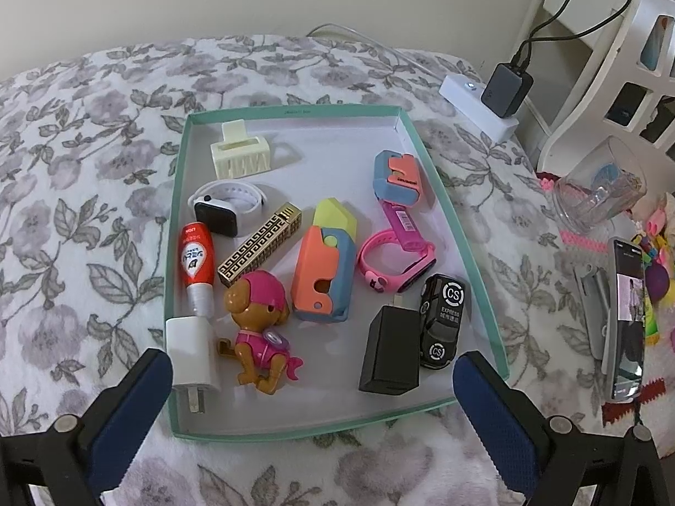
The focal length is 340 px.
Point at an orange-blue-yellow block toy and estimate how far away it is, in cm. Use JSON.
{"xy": [322, 267], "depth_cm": 23.2}
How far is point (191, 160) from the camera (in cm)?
29.6
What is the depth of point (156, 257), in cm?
25.4
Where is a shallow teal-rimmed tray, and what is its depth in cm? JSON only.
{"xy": [342, 171], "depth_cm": 31.0}
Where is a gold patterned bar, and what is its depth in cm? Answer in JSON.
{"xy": [260, 245], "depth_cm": 24.0}
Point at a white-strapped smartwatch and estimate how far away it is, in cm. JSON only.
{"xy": [223, 205], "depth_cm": 24.2}
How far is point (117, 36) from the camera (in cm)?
43.9
